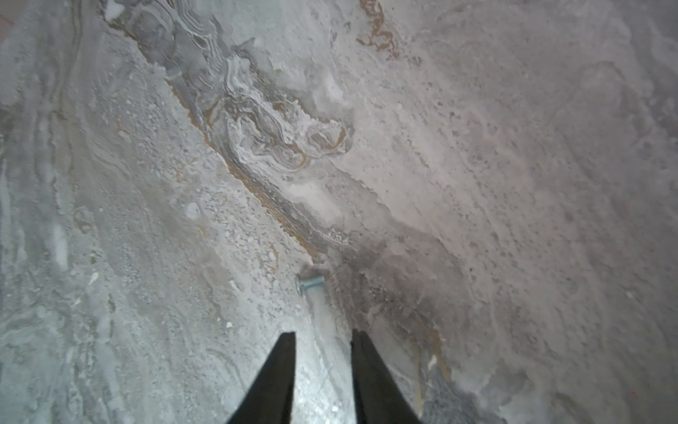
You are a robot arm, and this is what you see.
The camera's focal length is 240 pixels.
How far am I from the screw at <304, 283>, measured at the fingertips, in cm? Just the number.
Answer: 4.2
